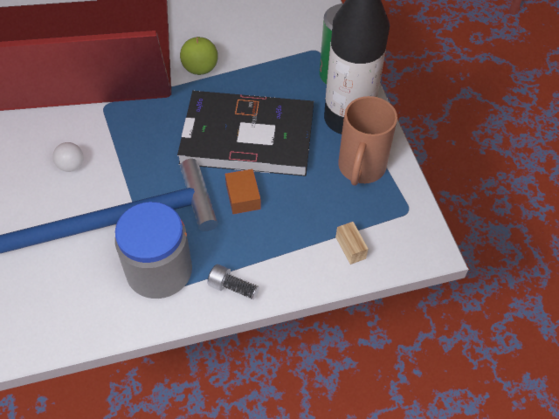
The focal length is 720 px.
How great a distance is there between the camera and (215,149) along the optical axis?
1047mm

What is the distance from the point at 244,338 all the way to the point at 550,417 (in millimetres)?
708

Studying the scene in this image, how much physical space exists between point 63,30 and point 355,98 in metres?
0.516

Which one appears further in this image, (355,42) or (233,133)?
(233,133)

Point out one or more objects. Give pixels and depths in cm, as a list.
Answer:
- mug [366, 146]: 97.2 cm
- jar [153, 250]: 85.4 cm
- bolt [231, 282]: 92.6 cm
- block [351, 243]: 95.6 cm

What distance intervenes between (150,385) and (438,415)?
25.44 inches

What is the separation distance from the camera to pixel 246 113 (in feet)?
3.562

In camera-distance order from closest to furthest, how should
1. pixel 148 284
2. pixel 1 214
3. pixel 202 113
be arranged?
pixel 148 284 < pixel 1 214 < pixel 202 113

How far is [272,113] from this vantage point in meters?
1.087

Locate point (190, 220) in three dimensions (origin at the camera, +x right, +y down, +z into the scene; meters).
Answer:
(-0.123, 0.015, 1.005)

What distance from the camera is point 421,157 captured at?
200.6 centimetres

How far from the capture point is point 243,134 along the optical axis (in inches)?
41.85

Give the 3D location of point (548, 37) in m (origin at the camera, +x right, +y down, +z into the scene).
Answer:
(0.849, -0.545, 2.281)

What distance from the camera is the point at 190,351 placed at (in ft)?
5.508

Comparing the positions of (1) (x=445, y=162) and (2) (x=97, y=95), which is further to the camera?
(1) (x=445, y=162)

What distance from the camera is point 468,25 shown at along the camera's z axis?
230.6 cm

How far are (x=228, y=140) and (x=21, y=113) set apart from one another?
13.04 inches

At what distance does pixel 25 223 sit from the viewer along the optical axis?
1.002 m
